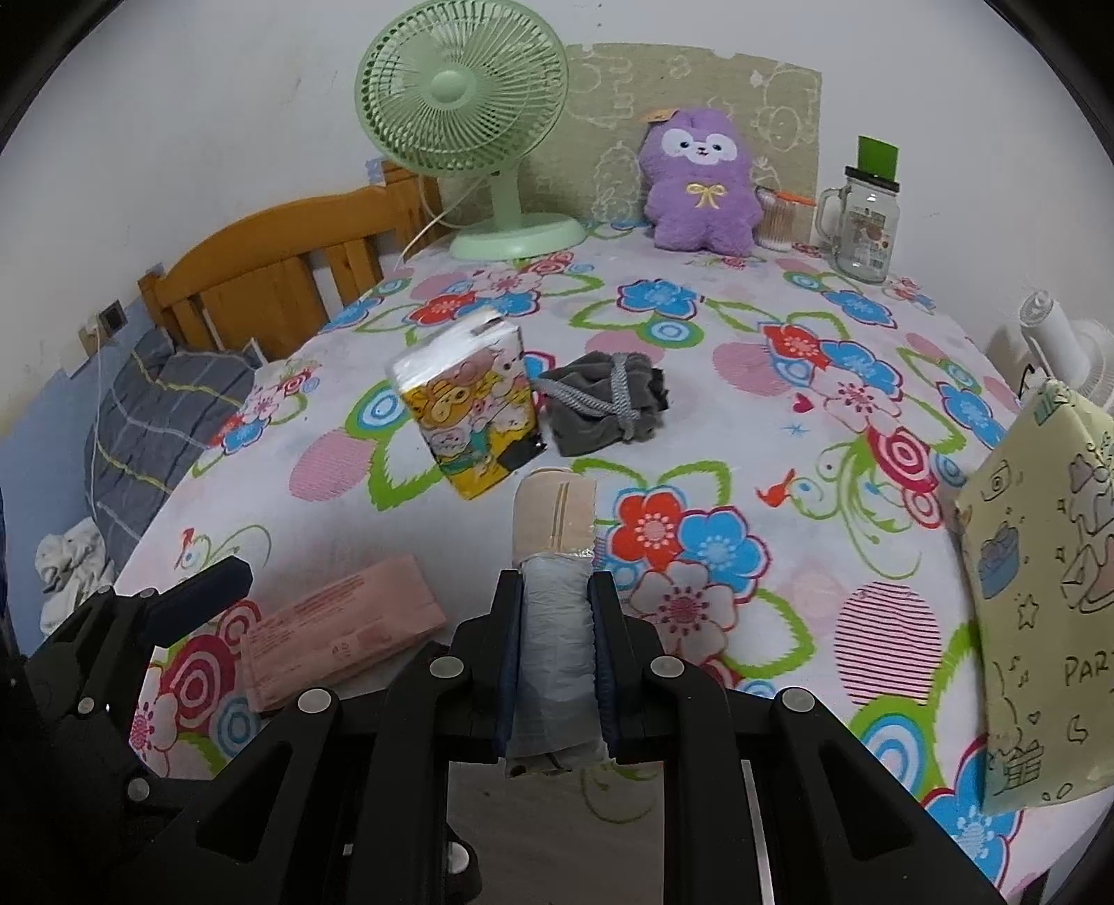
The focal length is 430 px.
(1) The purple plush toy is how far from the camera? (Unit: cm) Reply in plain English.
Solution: I'd estimate 37.7cm.
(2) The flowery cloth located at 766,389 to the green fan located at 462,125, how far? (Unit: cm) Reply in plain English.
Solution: About 35.5cm apart.
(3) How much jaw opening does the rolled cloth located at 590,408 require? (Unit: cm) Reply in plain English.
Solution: About 5.7cm.
